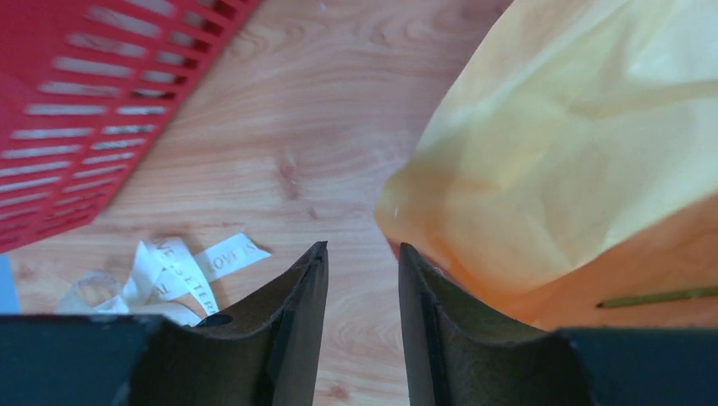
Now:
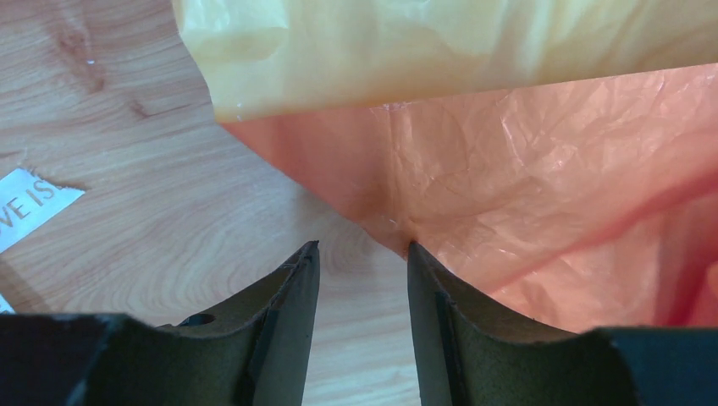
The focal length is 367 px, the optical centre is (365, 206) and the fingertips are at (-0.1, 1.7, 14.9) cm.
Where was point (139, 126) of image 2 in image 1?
[310, 223]
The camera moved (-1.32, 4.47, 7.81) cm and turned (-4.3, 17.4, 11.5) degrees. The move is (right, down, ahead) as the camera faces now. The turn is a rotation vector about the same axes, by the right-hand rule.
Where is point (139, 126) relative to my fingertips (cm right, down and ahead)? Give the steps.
Same point in image 1: (310, 223)
Lens distortion: small
With the camera's turn undone = (310, 223) rotated by (4.3, -17.4, -11.5) degrees = (190, 219)
Shift in y = 219 - 126 = 93 px
Pixels from centre = 219 - 206 = 13 px
Depth = (focal length * move down - pixels from centre * move ahead) / shift = (367 * 4.47 - 13 * 7.81) / 93 = (1640.49 - 101.53) / 93 = 1538.96 / 93 = 16.5 cm
Right of the camera: about -10.3 cm
Down from the camera: about -3.7 cm
From the fingertips = (right, down, depth) - fingertips = (-10.3, -3.7, 16.5) - (-0.1, 1.7, 14.9) = (-10.2, -5.4, 1.6) cm
Is that point where the fingertips would close? no
